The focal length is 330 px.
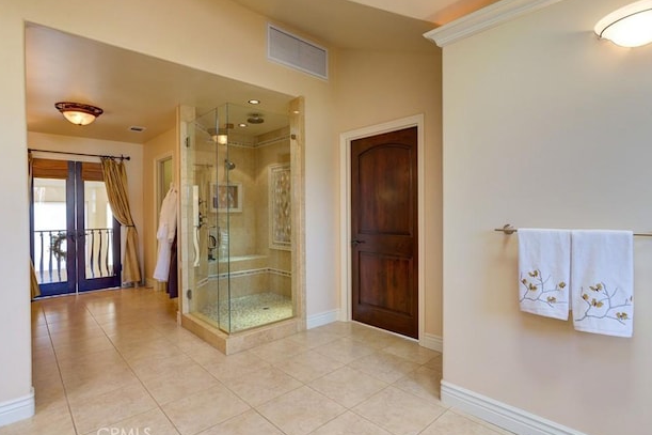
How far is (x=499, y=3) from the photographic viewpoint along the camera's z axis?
6.04 ft

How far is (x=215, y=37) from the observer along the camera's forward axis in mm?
2808

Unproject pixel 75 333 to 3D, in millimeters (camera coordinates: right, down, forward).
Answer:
(-2651, 1228, 3465)

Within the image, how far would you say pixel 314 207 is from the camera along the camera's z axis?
3.66m

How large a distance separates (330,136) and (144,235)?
4.00m

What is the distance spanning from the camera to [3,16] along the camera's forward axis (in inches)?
76.5

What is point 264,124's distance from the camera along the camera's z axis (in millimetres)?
4125

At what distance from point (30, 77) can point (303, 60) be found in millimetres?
2545

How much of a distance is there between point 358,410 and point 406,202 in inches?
75.0

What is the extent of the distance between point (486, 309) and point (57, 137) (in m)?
6.27

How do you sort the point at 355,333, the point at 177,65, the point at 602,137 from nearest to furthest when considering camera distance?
the point at 602,137, the point at 177,65, the point at 355,333

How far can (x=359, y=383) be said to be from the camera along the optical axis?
7.99ft

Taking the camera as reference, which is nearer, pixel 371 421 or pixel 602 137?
pixel 602 137

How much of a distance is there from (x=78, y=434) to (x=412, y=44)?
3769 millimetres

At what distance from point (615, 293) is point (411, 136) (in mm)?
2079

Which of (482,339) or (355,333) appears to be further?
(355,333)

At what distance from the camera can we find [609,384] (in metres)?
1.60

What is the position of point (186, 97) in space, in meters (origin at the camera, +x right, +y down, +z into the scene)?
(-1.48, -1.27, 3.44)

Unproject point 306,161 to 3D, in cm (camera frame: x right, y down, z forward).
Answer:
(-21, -61, 357)

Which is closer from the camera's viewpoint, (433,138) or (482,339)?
(482,339)

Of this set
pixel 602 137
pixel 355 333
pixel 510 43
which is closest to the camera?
pixel 602 137

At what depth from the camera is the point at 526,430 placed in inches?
72.4

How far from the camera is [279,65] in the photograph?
128 inches
